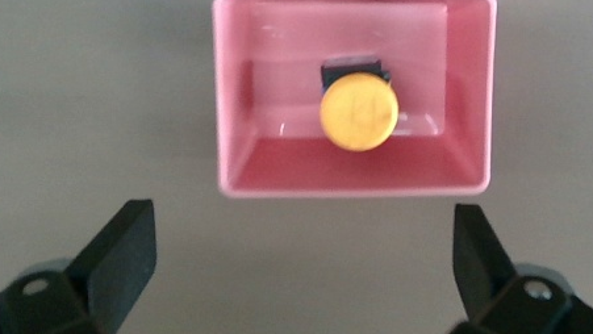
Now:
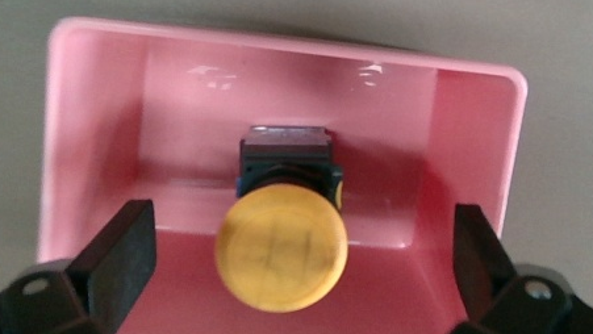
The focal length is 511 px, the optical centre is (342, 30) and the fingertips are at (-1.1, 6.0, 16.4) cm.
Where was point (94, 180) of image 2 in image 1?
[237, 96]
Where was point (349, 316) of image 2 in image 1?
[405, 169]
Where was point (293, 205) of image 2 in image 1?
[363, 83]
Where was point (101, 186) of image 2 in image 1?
[240, 101]
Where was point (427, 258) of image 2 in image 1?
[455, 135]
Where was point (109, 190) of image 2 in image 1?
[244, 105]
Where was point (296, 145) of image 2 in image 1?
[357, 64]
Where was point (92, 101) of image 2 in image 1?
[234, 45]
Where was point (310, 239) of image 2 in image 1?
[375, 102]
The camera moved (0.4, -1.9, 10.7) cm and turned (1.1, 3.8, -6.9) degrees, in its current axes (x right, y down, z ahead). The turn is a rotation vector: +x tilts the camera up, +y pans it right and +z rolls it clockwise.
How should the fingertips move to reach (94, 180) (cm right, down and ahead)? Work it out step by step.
In image 1: (237, 96)
Lens distortion: small
Corrected for the turn = (237, 96) rotated by (-1.1, -3.8, 6.9) degrees = (193, 92)
Parallax in x = 193 - 94 = 99 px
Pixels from centre = 193 - 342 = -149 px
Depth = (focal length * move right - pixels from centre * move ahead) / parallax = (511 * 0.4 - (-149) * 10.7) / 99 = (204.4 - (-1594.3)) / 99 = 1798.7 / 99 = 18.2 cm
Right of the camera = (x - centre x) * depth / focal length = (94 - 342) * 18.2 / 511 = -8.8 cm
Down from the camera = (y - centre y) * depth / focal length = (180 - 30) * 18.2 / 511 = 5.3 cm
Offset = (right, down, depth) - fingertips = (-8.8, 5.3, 18.2) - (-1.1, 6.0, 16.4) = (-7.7, -0.7, 1.8) cm
Between the fingers? no
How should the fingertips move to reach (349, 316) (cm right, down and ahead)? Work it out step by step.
In image 1: (405, 169)
Lens distortion: small
Corrected for the turn = (405, 169) rotated by (-1.1, -3.8, 6.9) degrees = (353, 183)
Parallax in y = 183 - 316 = -133 px
Pixels from centre = 183 - 30 = 153 px
Depth = (focal length * move down - pixels from centre * move ahead) / parallax = (511 * (-1.9) - 153 * 10.7) / (-133) = (-970.9 - 1637.1) / (-133) = -2608 / (-133) = 19.6 cm
Right of the camera = (x - centre x) * depth / focal length = (349 - 342) * 19.6 / 511 = 0.3 cm
Down from the camera = (y - centre y) * depth / focal length = (316 - 30) * 19.6 / 511 = 11.0 cm
Offset = (right, down, depth) - fingertips = (0.3, 11.0, 19.6) - (-1.1, 6.0, 16.4) = (1.4, 5.0, 3.2) cm
Between the fingers? no
